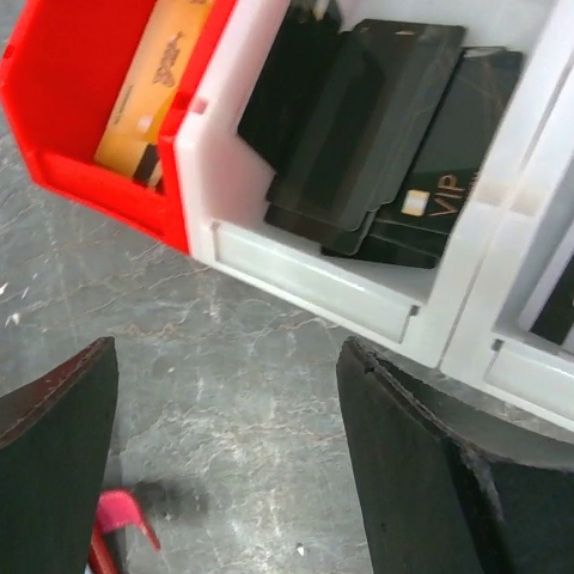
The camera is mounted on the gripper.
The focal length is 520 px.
Prompt: If the gripper were to line up with the white bin @ (303, 269), would it shift left or right?
a. left
b. right
Response: b

Prompt: How much farther forward along the tool axis is the white bin @ (303, 269) than the fingertips?
a. 0.10 m
b. 0.06 m
Response: b

